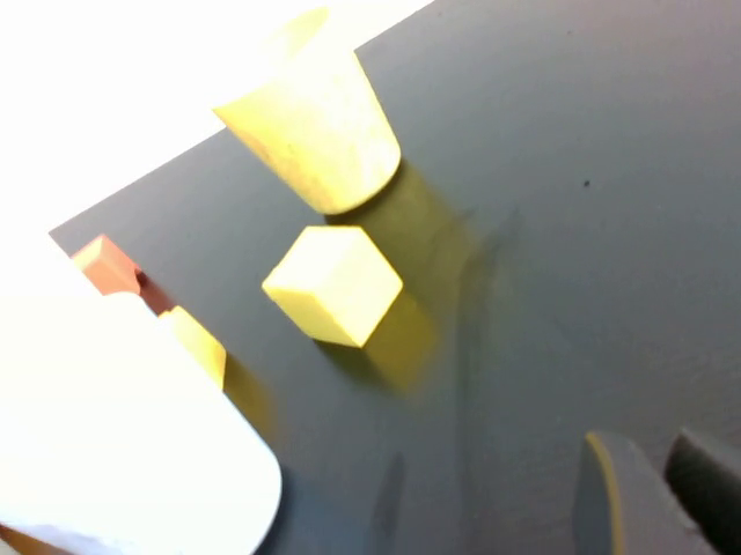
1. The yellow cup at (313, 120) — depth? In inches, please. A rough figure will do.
11 in.
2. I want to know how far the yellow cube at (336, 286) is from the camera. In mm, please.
236 mm.
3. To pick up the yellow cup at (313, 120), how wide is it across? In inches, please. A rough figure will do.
2 in.
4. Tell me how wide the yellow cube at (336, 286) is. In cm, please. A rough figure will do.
4 cm.
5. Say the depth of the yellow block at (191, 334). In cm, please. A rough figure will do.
29 cm.
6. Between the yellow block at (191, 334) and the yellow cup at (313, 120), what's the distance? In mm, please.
102 mm.
